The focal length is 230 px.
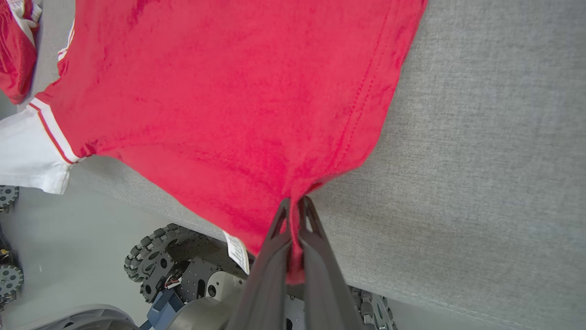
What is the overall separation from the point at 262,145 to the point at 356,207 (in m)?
0.083

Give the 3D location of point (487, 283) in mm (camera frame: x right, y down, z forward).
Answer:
(115, 60, 130)

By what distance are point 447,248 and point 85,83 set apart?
0.377 meters

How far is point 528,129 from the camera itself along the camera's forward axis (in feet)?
0.386

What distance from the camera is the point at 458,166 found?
0.433 feet

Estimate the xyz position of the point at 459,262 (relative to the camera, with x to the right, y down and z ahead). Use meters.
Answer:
(0.102, 0.050, 0.136)

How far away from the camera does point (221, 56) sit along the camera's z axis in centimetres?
18.3

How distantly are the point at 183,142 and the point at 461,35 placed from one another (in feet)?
0.709

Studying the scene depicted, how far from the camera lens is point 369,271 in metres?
0.158

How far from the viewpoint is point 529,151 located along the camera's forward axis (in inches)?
4.66

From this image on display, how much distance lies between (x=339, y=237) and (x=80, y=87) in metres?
0.324

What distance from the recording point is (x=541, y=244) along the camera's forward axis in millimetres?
118

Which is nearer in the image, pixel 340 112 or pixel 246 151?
pixel 340 112

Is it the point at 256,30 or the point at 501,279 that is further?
the point at 256,30

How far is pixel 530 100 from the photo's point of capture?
4.59 inches

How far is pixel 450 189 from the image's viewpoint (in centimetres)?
13.5

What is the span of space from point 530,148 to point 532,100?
0.026 metres

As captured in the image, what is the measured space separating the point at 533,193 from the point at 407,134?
0.243ft

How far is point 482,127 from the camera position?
0.126 meters

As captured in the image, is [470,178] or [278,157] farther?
[278,157]

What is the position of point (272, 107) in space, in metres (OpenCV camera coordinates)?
(-0.016, -0.055, 0.168)
